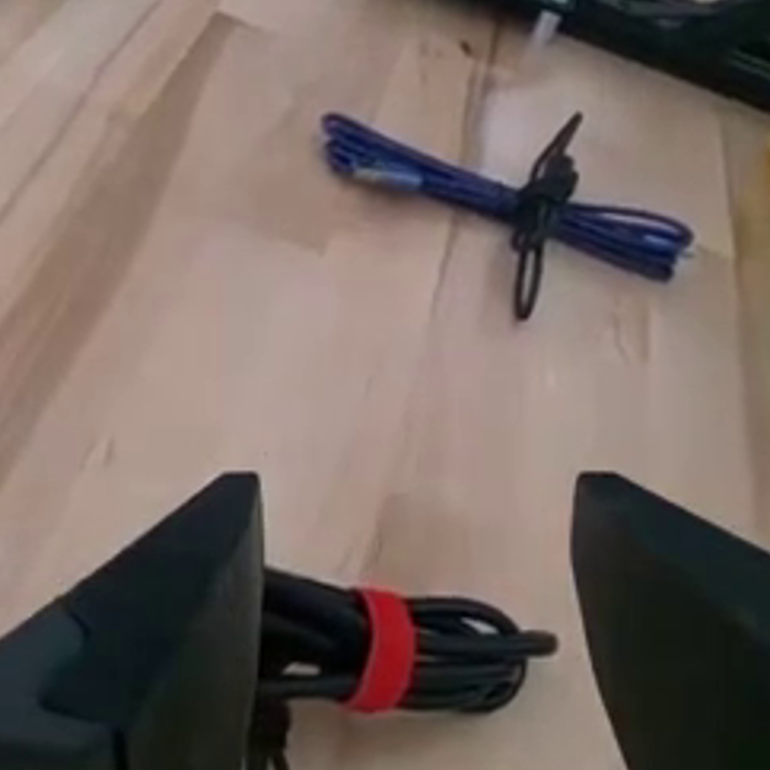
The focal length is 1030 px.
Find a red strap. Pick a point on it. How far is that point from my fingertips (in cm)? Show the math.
Where the fingertips would meet: at (428, 526), depth ≈ 11.0 cm
Red strap: at (392, 634), depth ≈ 25.9 cm
Forward = object depth - fingertip depth = 25.9 - 11.0 = 14.9 cm
Right of the fingertips ≈ 0.5 cm
Down from the fingertips ≈ 5.3 cm
Distance = sqrt(forward^2 + right^2 + down^2) = sqrt(14.9^2 + 0.5^2 + 5.3^2) = 15.8 cm
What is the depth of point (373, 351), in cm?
38.0
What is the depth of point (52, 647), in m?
0.067
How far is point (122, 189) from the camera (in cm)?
40.2
